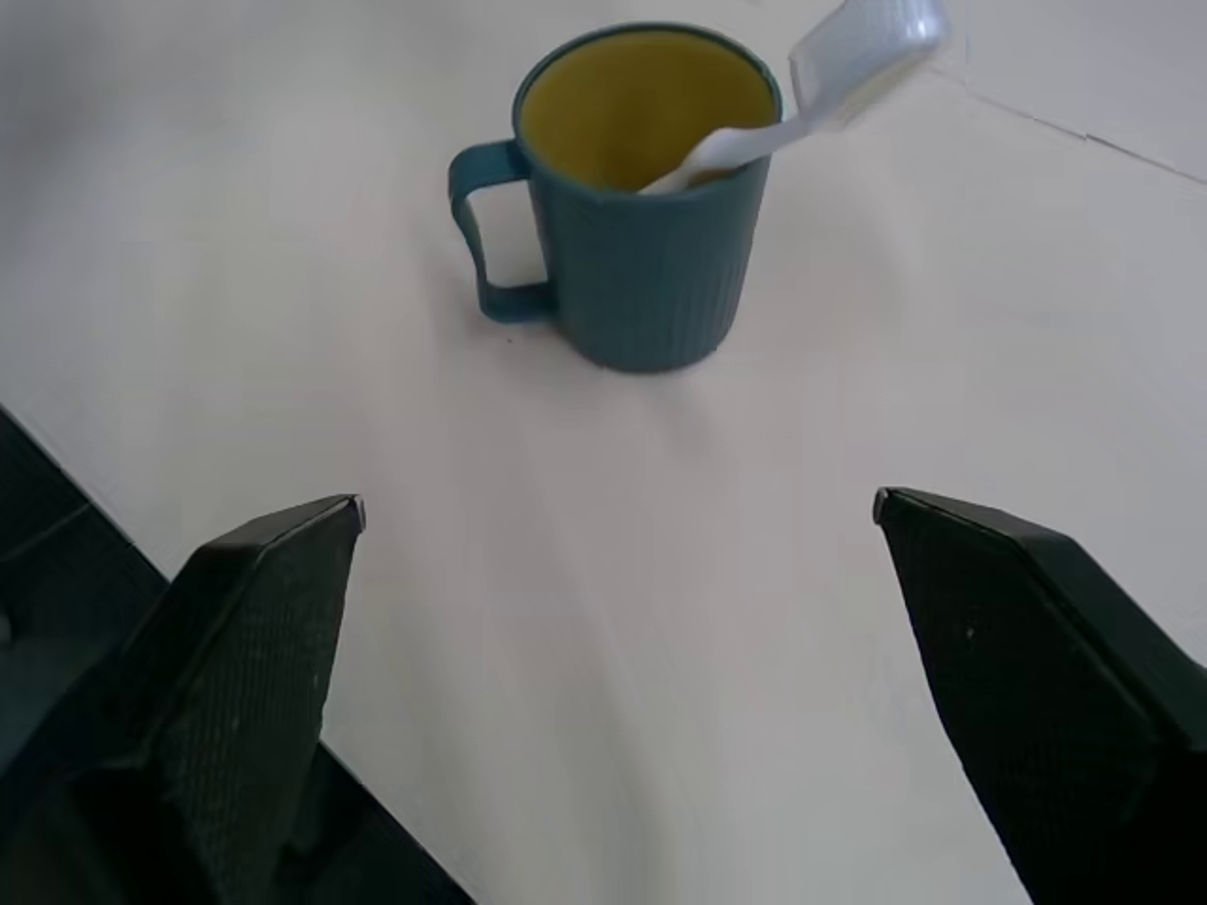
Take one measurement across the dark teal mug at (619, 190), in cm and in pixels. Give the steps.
True size ≈ 9.2 cm
Endpoints: (460, 155), (755, 220)
Size in the image = sqrt((755 - 460)^2 + (220 - 155)^2) = 302 px
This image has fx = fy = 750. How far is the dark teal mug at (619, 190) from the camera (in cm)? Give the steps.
Distance from the camera = focal length * true size / size in the image = 750 * 9.2 / 302 = 22.8 cm
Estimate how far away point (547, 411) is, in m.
0.276
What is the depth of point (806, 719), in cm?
22.2
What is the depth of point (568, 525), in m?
0.255
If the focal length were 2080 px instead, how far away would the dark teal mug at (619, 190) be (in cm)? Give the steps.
Distance from the camera = focal length * true size / size in the image = 2080 * 9.2 / 302 = 63.4 cm
